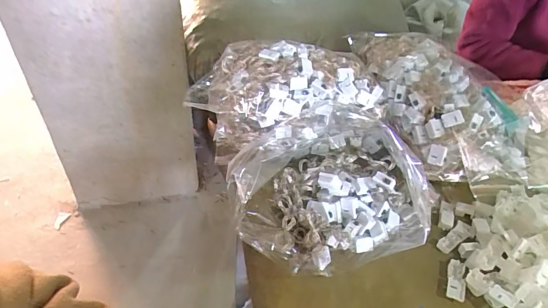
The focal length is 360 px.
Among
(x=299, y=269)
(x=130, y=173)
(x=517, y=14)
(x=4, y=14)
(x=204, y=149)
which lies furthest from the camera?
(x=204, y=149)

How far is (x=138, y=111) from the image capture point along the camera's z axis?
1.062 m

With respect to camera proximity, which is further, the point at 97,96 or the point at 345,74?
the point at 97,96

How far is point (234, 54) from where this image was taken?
53.9 centimetres

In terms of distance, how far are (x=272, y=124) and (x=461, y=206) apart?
0.985 feet

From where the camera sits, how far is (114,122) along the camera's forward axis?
1056mm

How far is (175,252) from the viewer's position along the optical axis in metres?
1.238

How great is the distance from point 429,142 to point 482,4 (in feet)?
2.180

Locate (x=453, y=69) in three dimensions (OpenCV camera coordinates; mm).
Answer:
(263, -125, 523)

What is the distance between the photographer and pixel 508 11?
905 millimetres

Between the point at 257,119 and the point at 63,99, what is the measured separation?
0.742 m

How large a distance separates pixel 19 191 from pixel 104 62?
28.50 inches

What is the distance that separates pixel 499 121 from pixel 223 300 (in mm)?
946

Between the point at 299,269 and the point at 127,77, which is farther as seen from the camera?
the point at 127,77

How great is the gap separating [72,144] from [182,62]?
0.446 meters

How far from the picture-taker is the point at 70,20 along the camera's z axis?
0.837 m

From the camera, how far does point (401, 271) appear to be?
453 mm

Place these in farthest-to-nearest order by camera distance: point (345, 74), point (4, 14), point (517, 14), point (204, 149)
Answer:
point (204, 149) > point (517, 14) > point (4, 14) > point (345, 74)

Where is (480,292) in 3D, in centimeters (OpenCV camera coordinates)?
(24.4, 16.4, 42.2)

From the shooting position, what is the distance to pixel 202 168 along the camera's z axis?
148.6cm

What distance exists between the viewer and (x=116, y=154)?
114.4 cm

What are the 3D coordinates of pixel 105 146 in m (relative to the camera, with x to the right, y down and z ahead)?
(-0.528, -0.024, 1.113)

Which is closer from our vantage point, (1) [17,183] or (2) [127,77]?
(2) [127,77]
